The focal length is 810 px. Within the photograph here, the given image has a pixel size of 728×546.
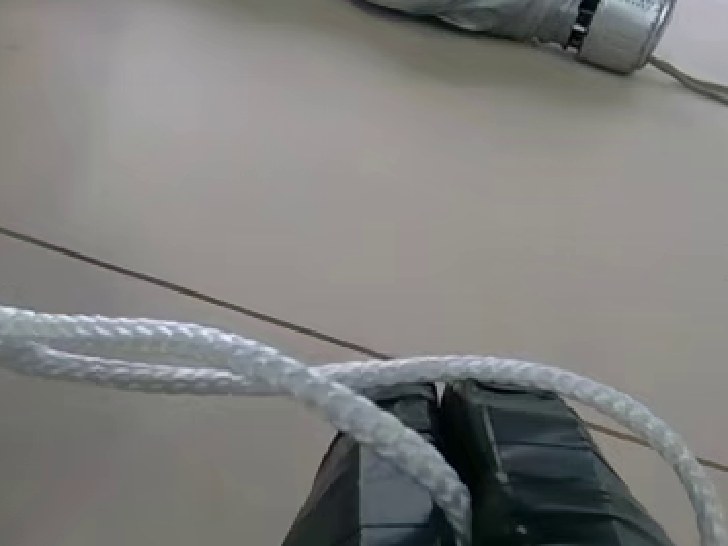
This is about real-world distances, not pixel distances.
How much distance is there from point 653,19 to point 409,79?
0.337ft

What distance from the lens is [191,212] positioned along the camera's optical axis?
210 mm

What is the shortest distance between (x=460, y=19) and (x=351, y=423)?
0.30m

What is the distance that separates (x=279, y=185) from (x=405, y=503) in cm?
17.0

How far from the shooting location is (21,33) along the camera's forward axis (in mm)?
277

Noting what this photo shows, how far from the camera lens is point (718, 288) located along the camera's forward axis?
22.8 cm

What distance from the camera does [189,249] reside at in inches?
7.80

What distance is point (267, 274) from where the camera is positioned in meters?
0.20

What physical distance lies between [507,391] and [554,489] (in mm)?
16

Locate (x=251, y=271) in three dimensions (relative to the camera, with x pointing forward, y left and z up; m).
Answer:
(0.196, 0.027, 0.000)

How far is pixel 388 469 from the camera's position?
0.07m

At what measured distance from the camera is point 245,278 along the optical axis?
0.636ft

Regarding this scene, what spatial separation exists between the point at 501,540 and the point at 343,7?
12.32 inches

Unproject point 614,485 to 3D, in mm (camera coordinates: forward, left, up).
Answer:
(68, -21, -18)

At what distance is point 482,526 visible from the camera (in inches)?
2.56

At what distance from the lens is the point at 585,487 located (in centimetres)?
6.6

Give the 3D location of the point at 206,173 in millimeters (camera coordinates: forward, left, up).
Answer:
(225, 44, 27)
